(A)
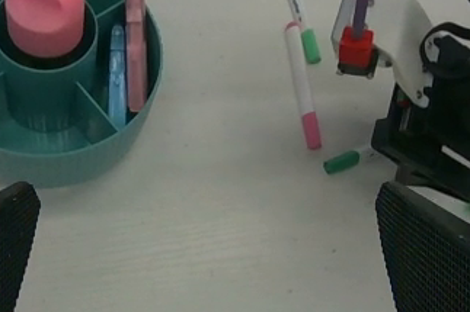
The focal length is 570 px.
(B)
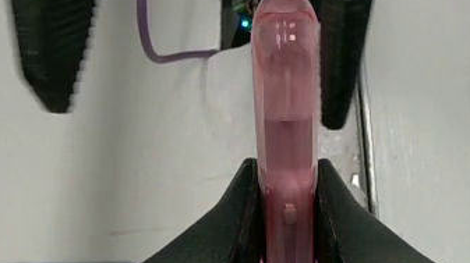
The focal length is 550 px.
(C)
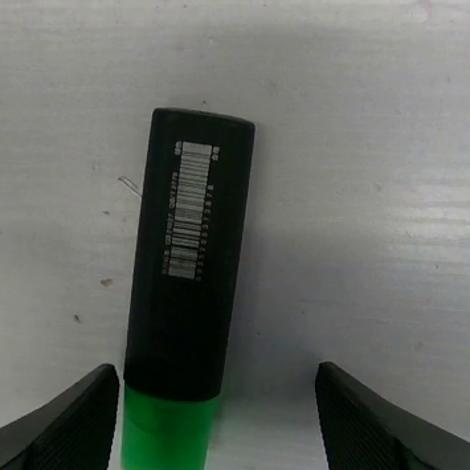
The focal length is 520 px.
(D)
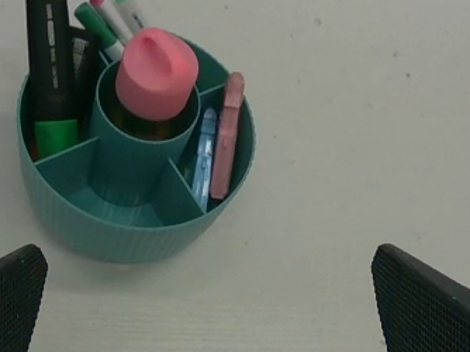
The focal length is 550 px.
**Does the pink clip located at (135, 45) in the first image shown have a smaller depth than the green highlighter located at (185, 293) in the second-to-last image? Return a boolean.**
False

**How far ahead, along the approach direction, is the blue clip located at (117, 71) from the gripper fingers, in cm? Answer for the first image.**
19.8cm.

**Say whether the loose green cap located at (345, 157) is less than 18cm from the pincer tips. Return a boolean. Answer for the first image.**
False

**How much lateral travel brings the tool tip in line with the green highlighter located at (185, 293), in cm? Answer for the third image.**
Left: 0.7cm.

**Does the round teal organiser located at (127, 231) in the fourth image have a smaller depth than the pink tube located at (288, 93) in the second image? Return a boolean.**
False

